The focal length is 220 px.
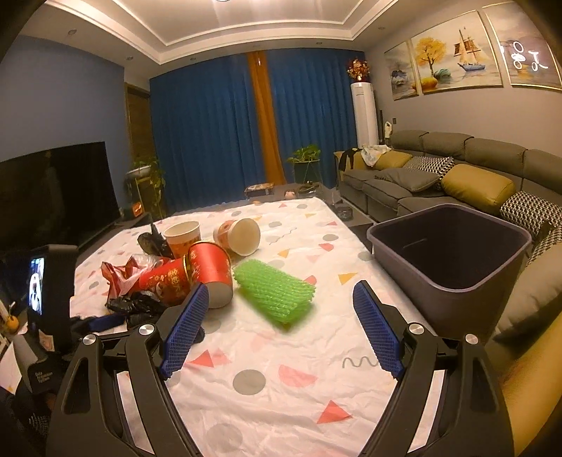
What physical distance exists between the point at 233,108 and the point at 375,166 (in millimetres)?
2190

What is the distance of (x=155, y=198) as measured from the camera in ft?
7.153

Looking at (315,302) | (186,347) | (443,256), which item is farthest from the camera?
(443,256)

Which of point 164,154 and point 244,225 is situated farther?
point 164,154

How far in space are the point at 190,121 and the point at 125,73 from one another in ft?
4.513

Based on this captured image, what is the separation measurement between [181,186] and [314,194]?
282.1 cm

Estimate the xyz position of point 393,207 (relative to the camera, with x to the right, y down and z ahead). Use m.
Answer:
(0.872, -0.166, 1.489)

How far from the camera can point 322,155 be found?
3.221m

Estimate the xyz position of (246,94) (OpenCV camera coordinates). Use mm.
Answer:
(-495, -2033, 2804)

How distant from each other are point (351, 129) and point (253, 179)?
70.43 inches

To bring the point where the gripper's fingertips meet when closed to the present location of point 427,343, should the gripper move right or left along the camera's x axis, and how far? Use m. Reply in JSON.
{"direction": "right", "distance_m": 0.053}

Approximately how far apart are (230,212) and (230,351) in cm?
50.9

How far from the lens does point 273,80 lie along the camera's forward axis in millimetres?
2755

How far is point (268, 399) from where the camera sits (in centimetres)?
15.0

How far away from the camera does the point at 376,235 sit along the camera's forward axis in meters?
0.348

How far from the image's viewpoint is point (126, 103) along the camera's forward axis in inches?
76.86

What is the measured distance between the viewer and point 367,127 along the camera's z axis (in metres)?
2.796

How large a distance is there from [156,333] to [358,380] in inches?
7.03

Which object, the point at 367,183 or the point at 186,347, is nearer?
the point at 186,347

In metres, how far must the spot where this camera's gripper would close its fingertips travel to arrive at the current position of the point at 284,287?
0.139

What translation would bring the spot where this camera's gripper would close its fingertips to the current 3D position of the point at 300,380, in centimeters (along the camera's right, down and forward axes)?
(1.8, 10.4, 3.7)

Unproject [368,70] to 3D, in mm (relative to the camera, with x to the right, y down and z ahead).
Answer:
(1432, -2537, 2569)

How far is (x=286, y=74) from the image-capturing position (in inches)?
107.54

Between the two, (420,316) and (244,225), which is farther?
(244,225)

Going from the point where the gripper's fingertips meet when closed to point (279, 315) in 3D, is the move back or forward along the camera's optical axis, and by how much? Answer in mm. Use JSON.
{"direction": "forward", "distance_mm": 102}

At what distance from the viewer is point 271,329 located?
233 millimetres

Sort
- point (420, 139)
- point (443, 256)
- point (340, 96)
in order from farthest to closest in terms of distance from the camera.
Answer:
point (340, 96) > point (420, 139) > point (443, 256)
